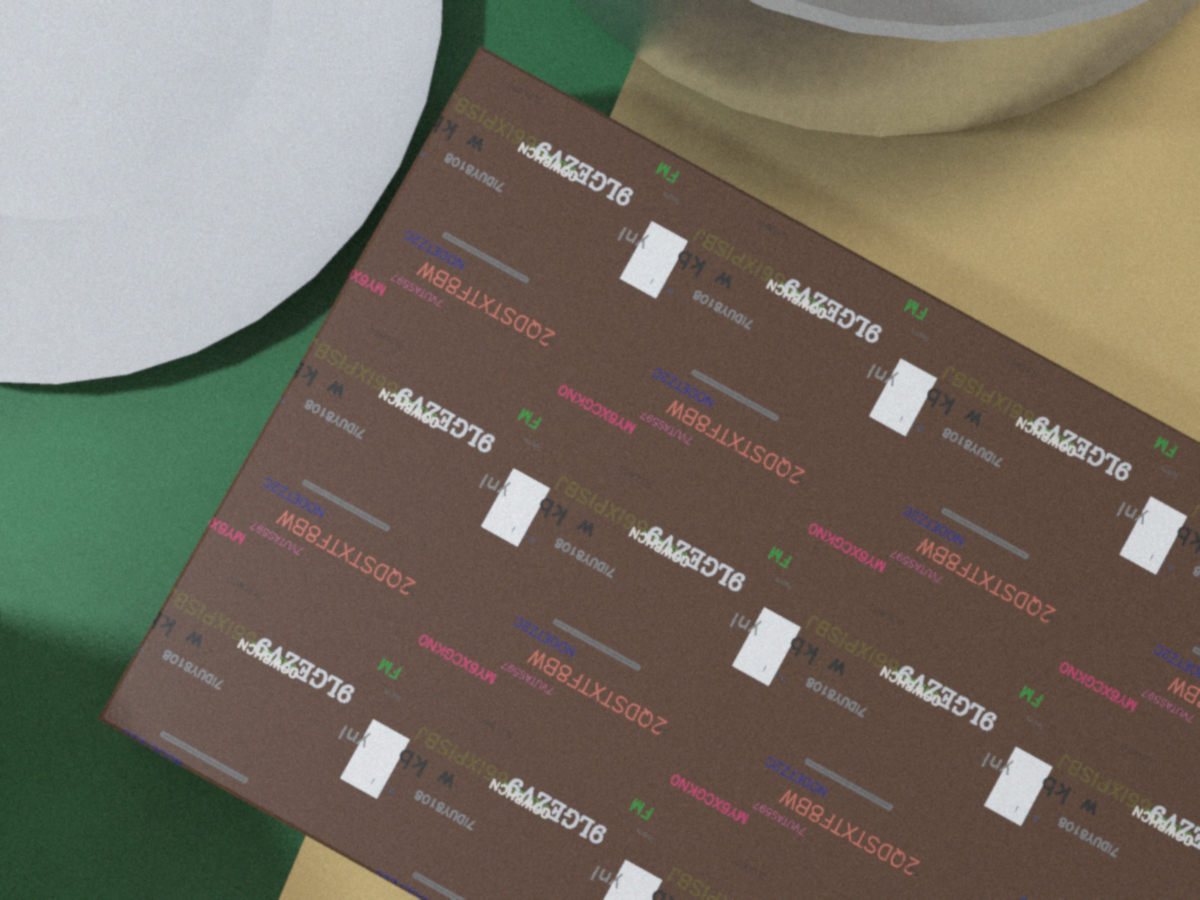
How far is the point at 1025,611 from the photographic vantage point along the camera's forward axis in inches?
28.78

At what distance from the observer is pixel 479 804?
72.4 cm

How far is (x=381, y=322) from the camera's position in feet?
2.41

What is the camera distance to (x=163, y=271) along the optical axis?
0.78 meters

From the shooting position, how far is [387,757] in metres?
0.72

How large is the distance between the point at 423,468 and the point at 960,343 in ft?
0.37

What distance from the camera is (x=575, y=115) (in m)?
0.74

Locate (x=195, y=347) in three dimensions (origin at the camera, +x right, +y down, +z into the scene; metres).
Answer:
(-0.088, -0.022, 0.776)

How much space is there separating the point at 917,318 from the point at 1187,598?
0.262 ft

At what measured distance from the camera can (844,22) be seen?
687 millimetres

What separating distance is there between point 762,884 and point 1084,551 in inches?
3.75

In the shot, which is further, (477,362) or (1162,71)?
(1162,71)

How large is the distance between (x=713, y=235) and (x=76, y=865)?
0.20 meters

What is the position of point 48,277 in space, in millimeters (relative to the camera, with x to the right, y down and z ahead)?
(-122, -38, 784)

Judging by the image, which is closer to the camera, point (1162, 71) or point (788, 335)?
point (788, 335)

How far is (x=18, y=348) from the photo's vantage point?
77.7cm

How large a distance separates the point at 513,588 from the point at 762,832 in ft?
0.23

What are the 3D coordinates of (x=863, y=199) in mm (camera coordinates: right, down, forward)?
(59, -56, 800)

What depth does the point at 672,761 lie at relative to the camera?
2.383 feet

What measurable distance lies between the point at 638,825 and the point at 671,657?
0.04 m

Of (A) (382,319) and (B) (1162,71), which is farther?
(B) (1162,71)
